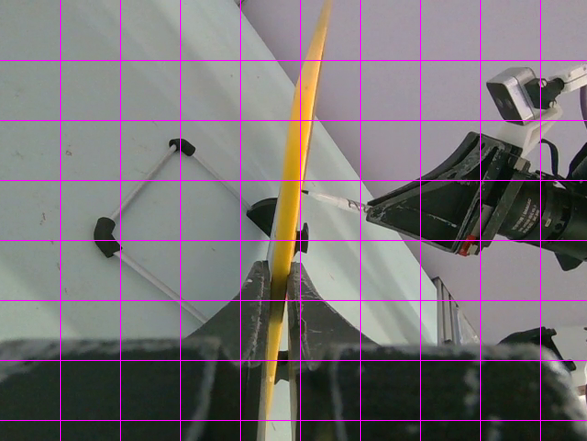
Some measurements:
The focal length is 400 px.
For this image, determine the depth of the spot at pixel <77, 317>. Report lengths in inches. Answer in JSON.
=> {"result_in": 8}
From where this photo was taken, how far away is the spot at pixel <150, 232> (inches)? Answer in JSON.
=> {"result_in": 11}
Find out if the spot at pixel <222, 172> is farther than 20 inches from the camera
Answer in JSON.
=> {"result": false}
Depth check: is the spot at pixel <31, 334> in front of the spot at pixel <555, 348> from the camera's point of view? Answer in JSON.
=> {"result": true}
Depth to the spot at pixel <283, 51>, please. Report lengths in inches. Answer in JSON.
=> {"result_in": 31}
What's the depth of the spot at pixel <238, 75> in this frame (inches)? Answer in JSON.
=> {"result_in": 22}
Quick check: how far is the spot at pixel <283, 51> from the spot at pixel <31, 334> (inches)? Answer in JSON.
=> {"result_in": 28}
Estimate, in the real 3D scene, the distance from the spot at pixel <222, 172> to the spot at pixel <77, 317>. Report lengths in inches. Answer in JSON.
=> {"result_in": 9}
